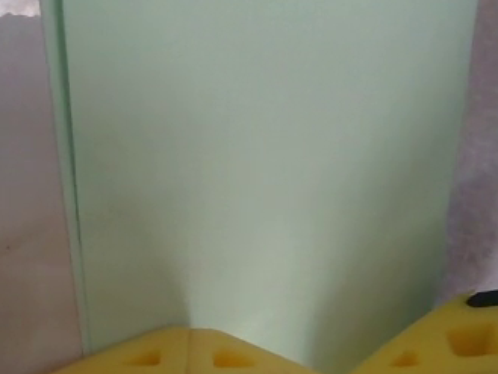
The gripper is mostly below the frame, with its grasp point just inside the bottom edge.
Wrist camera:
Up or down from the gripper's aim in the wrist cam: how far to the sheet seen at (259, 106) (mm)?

42 up

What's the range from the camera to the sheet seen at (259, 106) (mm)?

79

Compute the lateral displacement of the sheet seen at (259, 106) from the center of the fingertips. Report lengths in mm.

9 right

